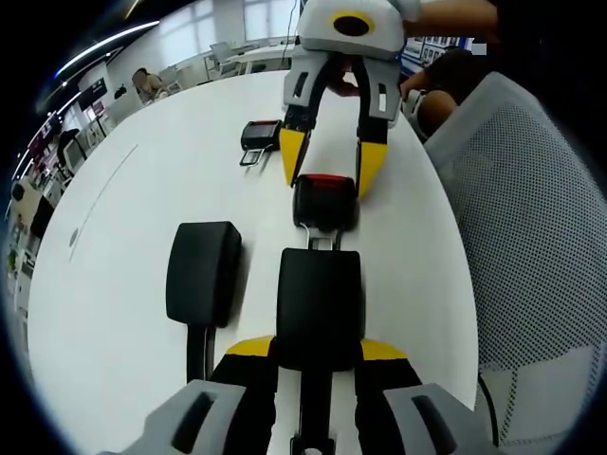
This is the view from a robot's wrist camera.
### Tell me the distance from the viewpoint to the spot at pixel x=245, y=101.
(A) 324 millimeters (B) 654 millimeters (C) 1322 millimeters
A

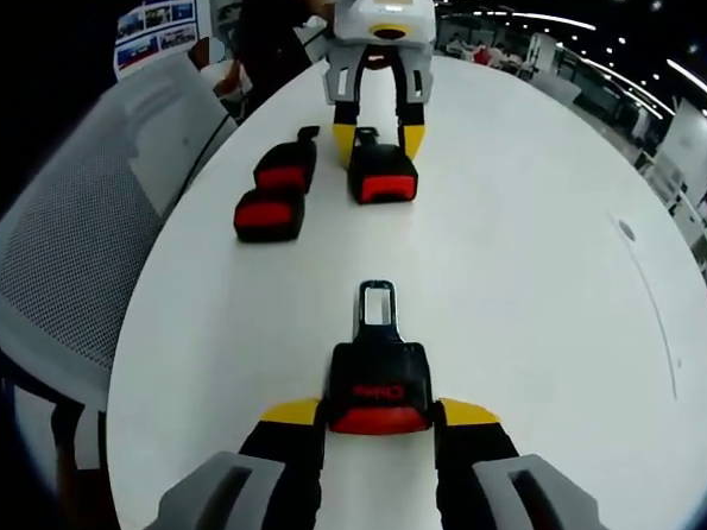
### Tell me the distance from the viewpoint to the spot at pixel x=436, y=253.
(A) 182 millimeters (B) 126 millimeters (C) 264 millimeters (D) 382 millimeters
A

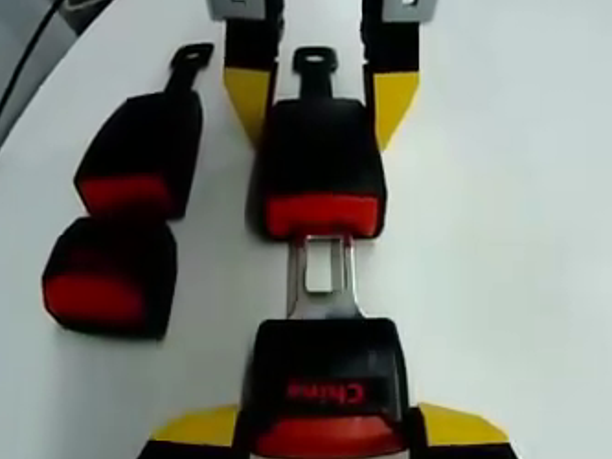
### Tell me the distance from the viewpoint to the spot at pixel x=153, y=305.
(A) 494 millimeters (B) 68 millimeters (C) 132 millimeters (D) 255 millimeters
C

